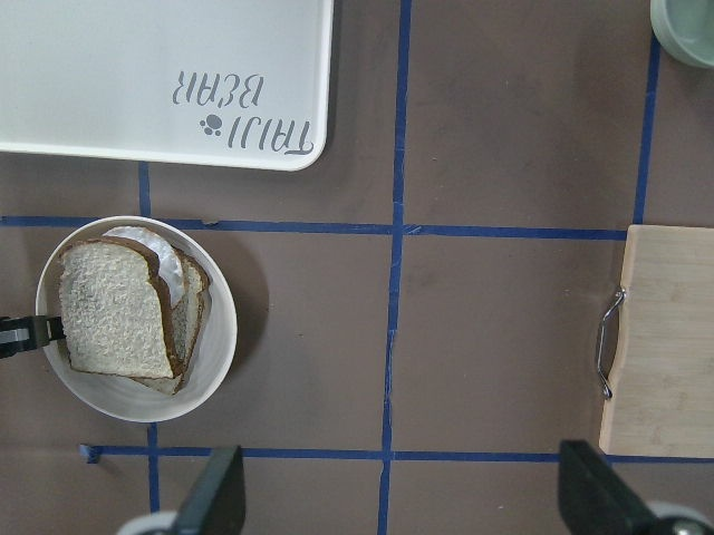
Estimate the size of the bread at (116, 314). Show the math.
Real size ~ 13.2 cm
Opposite edges: (103, 238), (128, 376)
Size in the image = sqrt((128 - 103)**2 + (376 - 238)**2) = 140 px
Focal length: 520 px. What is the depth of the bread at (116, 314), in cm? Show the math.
Depth = focal length * real size / size in the image = 520 * 13.2 / 140 = 49.0 cm
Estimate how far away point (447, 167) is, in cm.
49.6
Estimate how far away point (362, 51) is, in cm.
47.8
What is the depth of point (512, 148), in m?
0.494
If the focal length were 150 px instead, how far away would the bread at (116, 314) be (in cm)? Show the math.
Depth = focal length * real size / size in the image = 150 * 13.2 / 140 = 14.1 cm
